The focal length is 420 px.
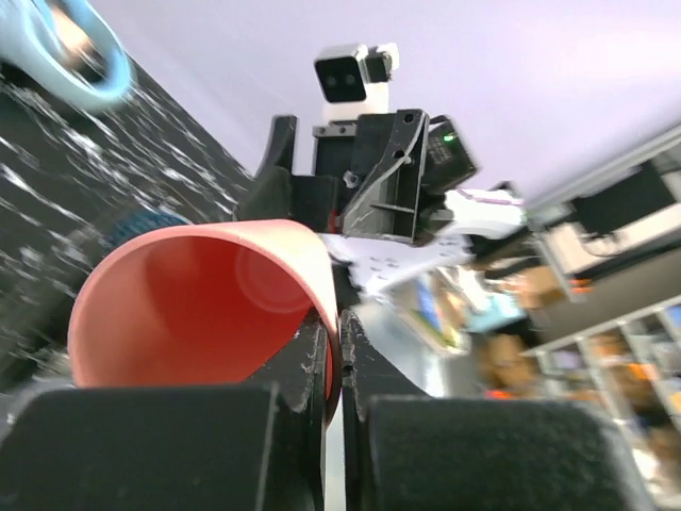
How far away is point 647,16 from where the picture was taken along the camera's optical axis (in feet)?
2.311

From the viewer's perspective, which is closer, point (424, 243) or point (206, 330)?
point (206, 330)

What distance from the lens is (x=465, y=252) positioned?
66.7cm

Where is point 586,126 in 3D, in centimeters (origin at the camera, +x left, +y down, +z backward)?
(-49.3, -26.8, -82.7)

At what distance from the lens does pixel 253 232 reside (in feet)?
0.431

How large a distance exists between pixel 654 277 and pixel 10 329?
4.754m

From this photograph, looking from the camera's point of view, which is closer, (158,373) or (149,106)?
(158,373)

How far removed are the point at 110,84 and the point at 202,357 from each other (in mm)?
623

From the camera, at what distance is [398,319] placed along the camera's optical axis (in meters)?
1.103

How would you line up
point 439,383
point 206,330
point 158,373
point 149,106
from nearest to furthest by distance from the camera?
point 439,383 < point 158,373 < point 206,330 < point 149,106

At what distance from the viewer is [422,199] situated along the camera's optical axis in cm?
43.1

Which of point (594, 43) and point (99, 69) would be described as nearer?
point (99, 69)

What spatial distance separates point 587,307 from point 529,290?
1.910 ft

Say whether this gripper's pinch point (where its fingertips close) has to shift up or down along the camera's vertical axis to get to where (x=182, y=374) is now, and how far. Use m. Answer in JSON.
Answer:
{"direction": "down", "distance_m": 0.026}

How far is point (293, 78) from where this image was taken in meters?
0.800

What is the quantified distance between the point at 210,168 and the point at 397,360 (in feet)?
2.508

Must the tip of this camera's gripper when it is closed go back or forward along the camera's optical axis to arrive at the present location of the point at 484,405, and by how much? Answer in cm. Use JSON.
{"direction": "back", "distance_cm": 11.0}

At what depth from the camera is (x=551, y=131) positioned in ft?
2.749

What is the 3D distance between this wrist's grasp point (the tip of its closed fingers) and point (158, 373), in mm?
71

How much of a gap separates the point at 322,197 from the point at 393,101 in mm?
538

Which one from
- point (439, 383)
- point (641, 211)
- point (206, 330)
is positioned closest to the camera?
point (439, 383)

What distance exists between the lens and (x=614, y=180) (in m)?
0.960

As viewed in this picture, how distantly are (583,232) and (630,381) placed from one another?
3.119m

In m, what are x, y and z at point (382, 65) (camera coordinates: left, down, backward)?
(-0.034, -0.164, -0.349)

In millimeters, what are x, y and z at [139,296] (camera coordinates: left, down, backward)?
(73, 13, -149)

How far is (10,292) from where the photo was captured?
0.424 metres

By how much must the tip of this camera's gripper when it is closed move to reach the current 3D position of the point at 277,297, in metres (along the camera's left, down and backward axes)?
(0.033, 0.001, -0.074)
